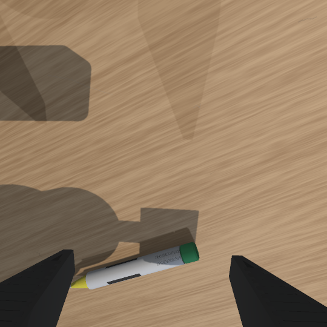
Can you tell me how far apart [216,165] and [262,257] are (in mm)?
75

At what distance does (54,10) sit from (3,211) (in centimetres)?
13.3

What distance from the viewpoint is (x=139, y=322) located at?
201 mm

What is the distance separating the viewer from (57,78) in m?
0.139

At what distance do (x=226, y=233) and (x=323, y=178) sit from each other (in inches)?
2.62

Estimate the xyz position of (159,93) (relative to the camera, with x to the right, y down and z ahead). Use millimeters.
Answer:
(-2, -39, 140)

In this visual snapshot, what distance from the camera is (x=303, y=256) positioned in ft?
0.564

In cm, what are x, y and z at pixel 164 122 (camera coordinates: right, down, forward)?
(0.1, -2.4, 14.5)

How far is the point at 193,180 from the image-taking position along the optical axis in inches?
6.17

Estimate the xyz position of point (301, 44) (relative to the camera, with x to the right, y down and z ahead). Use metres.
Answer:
(0.069, -0.059, 0.129)

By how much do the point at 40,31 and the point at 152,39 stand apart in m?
0.060

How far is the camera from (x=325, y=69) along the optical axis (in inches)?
5.22

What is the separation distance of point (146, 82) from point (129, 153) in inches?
1.67

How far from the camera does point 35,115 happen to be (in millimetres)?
147

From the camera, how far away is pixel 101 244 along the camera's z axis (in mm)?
176

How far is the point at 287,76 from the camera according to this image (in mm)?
134

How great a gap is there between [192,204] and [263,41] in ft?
0.324

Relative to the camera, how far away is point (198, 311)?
0.634ft
